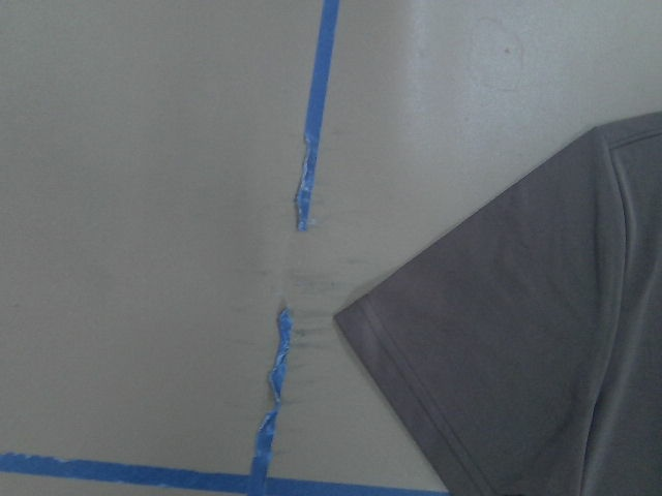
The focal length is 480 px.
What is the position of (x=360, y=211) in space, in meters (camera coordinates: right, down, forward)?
(0.018, -0.024, 0.293)

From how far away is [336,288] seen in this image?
0.938 ft

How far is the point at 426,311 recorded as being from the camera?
29.3 cm

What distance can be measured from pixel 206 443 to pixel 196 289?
0.085 metres

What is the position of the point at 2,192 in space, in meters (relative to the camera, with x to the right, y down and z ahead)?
(-0.181, -0.032, 0.264)

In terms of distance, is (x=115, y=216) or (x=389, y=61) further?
(x=389, y=61)

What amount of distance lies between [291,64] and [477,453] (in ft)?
0.858

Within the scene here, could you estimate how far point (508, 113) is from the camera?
1.034ft

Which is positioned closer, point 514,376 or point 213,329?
point 213,329

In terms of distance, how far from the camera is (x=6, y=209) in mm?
263

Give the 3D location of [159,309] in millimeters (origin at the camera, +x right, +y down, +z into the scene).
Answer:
(-96, 33, 270)

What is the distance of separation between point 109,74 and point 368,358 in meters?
0.224

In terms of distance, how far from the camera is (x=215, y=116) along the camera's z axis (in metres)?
0.286

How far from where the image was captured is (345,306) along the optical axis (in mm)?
286

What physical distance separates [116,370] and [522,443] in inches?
9.52

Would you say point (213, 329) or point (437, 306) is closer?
point (213, 329)

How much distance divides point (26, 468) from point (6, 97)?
0.203 m

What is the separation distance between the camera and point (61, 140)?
0.271 metres

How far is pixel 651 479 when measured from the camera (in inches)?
11.87

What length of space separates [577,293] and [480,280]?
6.6cm

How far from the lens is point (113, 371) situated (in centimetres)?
26.3
